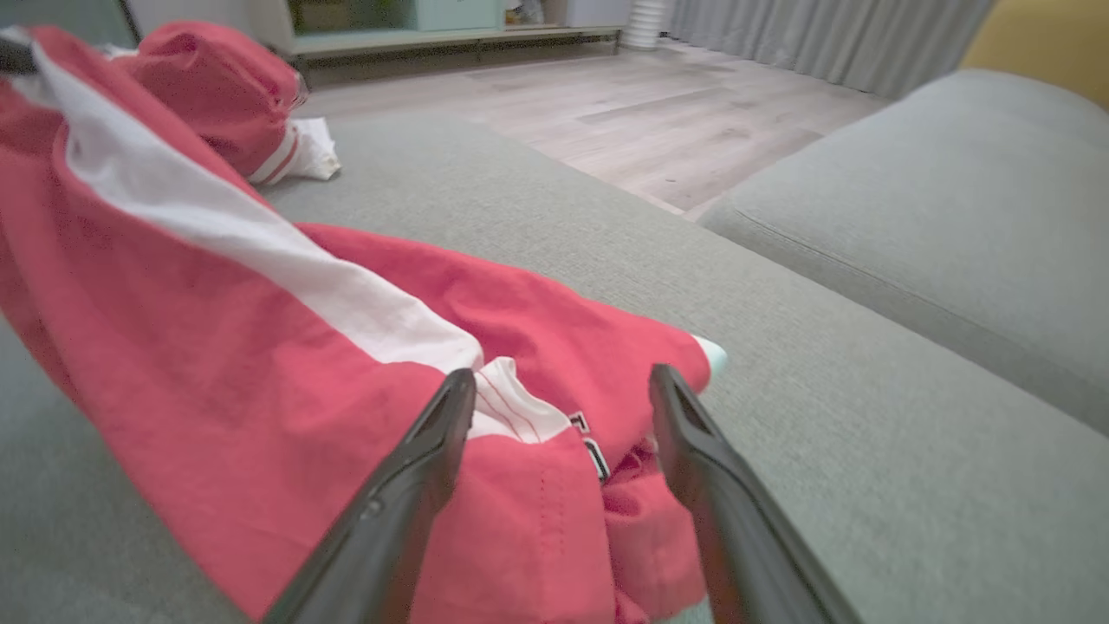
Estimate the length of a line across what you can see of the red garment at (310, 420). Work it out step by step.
Actual size ≈ 14.3 cm
Endpoints: (227, 594), (398, 239)
Apparent size = sqrt((398 - 227)^2 + (594 - 239)^2) = 394 px
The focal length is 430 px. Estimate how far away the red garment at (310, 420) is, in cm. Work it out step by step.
Depth = focal length * actual size / apparent size = 430 * 14.3 / 394 = 15.6 cm
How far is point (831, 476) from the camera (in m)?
0.177
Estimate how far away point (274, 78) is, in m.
0.288
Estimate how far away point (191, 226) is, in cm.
15.0
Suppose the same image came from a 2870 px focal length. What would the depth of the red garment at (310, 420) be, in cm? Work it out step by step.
Depth = focal length * actual size / apparent size = 2870 * 14.3 / 394 = 104.2 cm
